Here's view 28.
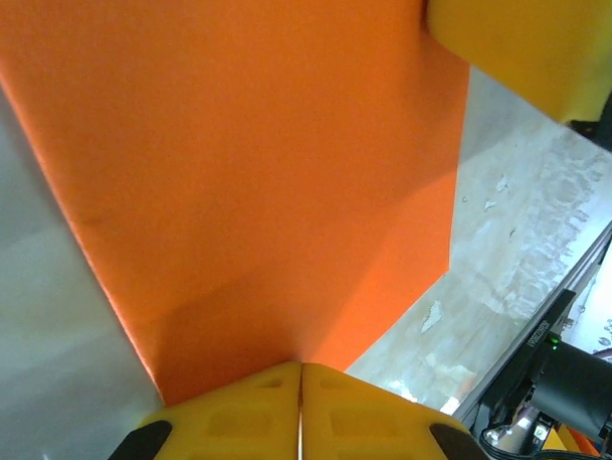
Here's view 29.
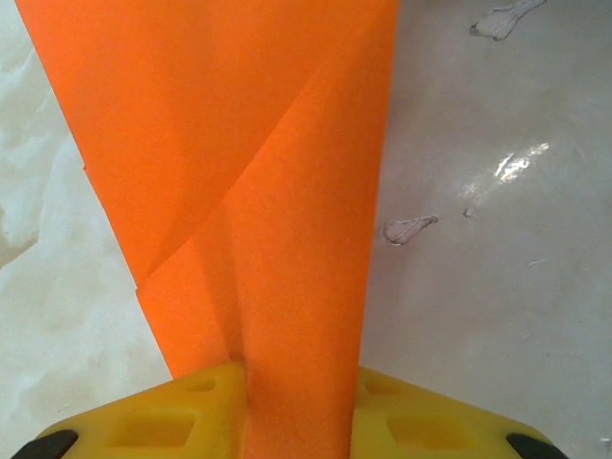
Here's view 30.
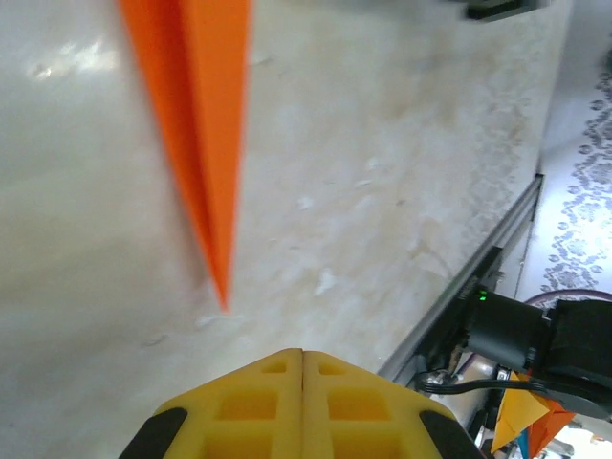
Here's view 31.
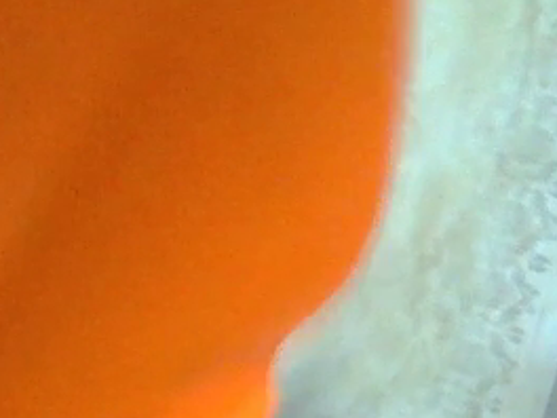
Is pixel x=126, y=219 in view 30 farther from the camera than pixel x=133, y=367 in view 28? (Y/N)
Y
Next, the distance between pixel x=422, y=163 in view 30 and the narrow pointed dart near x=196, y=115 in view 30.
Around 154 millimeters
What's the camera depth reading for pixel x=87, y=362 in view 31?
Around 87 millimeters
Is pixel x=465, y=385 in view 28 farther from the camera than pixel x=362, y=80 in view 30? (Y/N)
Y
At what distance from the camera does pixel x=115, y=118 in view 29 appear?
Around 120 millimeters
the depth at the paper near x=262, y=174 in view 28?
Around 66 millimeters
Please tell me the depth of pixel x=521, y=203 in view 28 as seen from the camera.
Around 181 millimeters
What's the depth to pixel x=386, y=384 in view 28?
Around 137 millimeters
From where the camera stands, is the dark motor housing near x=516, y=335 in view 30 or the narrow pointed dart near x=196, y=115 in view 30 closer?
The narrow pointed dart
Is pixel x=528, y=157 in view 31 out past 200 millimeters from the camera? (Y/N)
Y
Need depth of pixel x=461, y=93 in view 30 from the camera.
Around 231 millimeters
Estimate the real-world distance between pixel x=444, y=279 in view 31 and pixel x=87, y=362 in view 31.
Around 184 millimeters
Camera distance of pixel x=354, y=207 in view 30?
Around 169 millimeters
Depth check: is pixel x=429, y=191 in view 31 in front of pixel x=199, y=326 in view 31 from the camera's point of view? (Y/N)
N
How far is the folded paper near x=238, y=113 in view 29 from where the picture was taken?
Around 110 millimeters
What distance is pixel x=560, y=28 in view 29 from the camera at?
Around 101 millimeters
